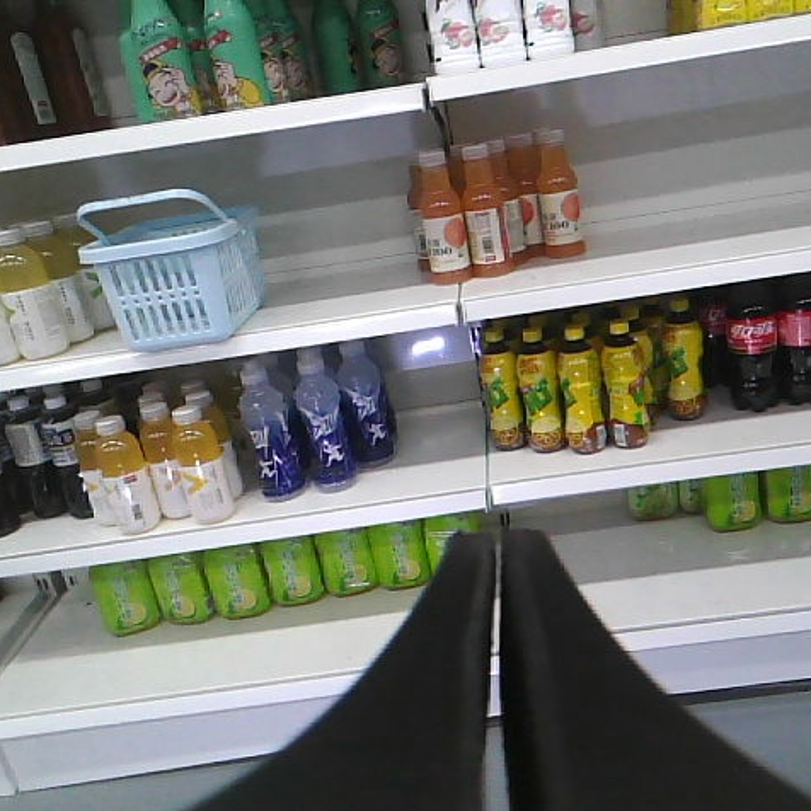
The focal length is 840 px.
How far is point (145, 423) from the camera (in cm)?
130.7
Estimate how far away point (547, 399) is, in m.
1.333
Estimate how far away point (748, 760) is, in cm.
6.7
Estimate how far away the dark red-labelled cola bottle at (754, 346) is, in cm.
127.8
